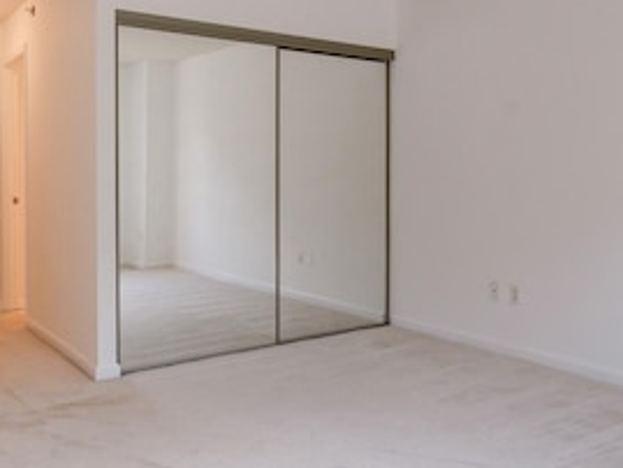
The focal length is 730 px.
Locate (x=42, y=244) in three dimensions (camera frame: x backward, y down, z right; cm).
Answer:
(-532, 6, -179)

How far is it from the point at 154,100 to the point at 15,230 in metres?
2.57

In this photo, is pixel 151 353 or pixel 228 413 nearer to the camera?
pixel 228 413

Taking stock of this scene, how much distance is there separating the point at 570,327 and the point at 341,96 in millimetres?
2338

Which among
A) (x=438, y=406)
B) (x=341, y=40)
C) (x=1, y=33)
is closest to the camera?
(x=438, y=406)

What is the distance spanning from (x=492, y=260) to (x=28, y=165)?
11.2 feet

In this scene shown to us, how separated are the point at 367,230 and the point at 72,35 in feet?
7.66

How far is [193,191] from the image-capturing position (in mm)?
4972

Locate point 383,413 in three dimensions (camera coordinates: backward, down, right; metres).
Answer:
(-3.54, 0.87, 0.36)

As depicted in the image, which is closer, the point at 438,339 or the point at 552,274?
the point at 552,274

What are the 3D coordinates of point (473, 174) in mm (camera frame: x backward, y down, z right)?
(-4815, -399, 1105)

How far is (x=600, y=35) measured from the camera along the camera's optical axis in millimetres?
3876

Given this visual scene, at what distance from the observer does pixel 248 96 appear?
16.2 feet

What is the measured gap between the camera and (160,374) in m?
4.42

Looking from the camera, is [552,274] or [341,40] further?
[341,40]

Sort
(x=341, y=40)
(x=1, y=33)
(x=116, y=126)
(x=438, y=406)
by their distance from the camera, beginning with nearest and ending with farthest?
(x=438, y=406) → (x=116, y=126) → (x=341, y=40) → (x=1, y=33)

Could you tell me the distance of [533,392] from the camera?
3797mm

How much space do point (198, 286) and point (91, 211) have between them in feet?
3.13

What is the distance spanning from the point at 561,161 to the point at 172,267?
257cm

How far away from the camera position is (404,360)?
4.54 metres

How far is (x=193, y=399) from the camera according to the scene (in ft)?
12.8

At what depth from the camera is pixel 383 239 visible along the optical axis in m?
5.55

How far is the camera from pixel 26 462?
3135mm
